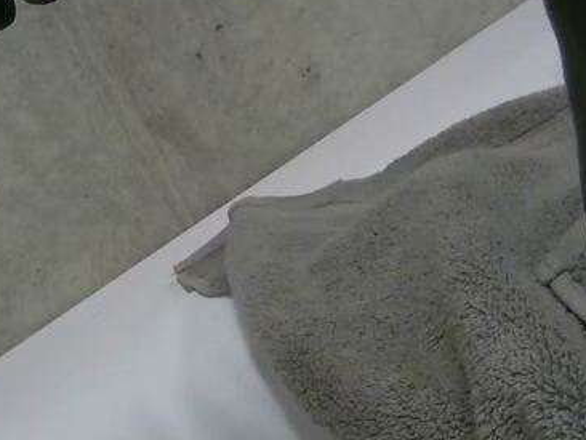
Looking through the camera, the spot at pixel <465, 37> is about 32.9 in away.
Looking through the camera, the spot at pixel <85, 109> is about 23.7 in away.
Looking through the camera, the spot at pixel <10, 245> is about 22.7 in away.
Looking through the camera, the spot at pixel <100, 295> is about 23.6 in away.
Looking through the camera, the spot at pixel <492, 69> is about 26.4 in away.
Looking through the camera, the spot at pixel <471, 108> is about 23.4 in away.
